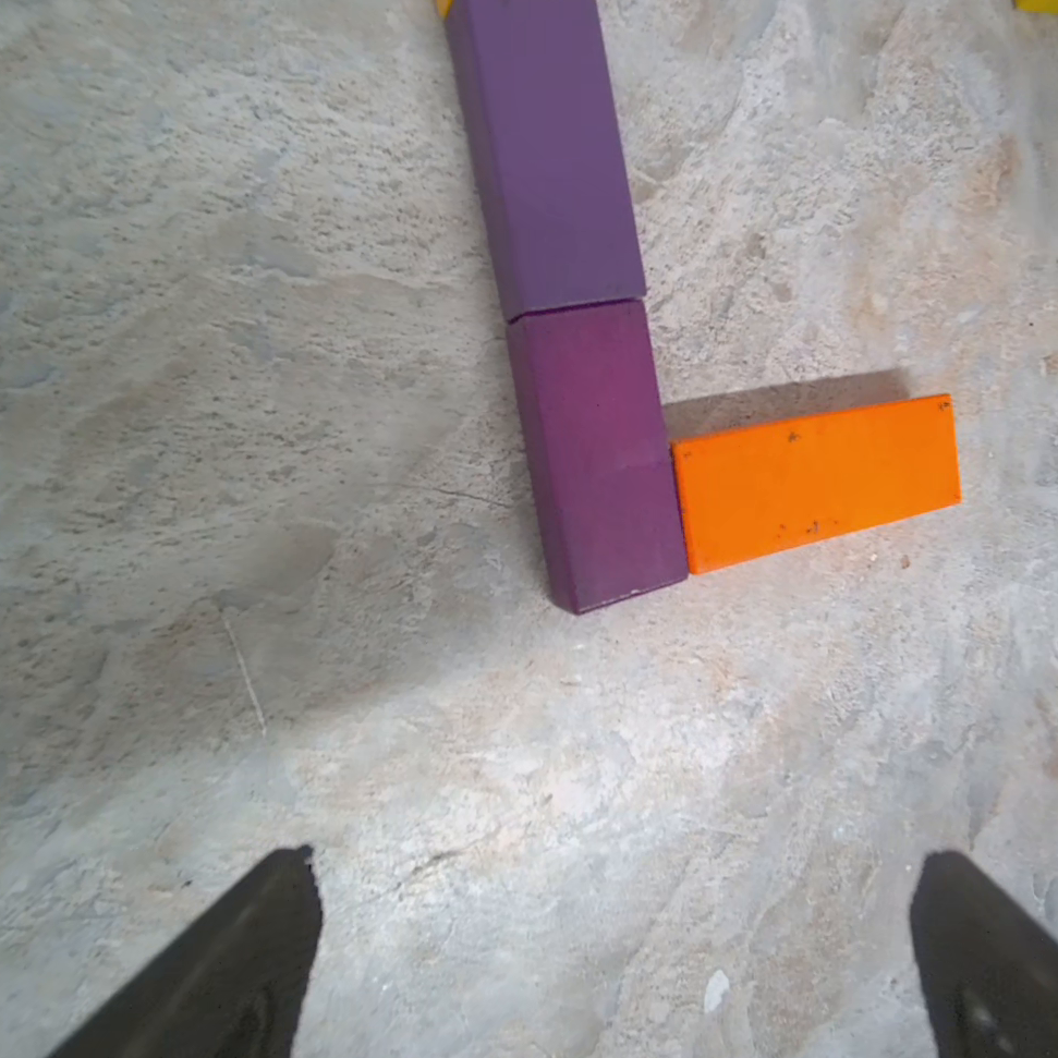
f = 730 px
the orange block at (785, 486) width (real) - 27mm
estimated width of the purple block at (581, 354) - 29mm
depth of the purple block at (581, 354) - 149mm
distance the purple block at (581, 354) to the orange block at (785, 486) - 57mm
